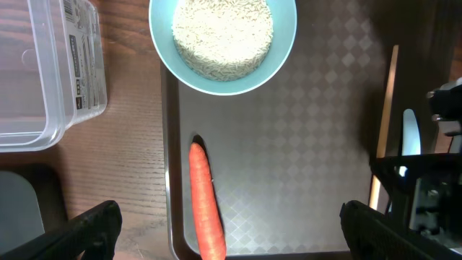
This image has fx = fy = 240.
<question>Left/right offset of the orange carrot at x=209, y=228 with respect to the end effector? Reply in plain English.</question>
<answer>It comes to 1.0 inches to the left.</answer>
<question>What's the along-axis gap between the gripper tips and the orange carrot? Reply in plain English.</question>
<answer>Approximately 4.2 inches.</answer>
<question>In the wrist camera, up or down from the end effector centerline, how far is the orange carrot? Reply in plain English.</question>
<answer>It's 5.2 inches down.</answer>
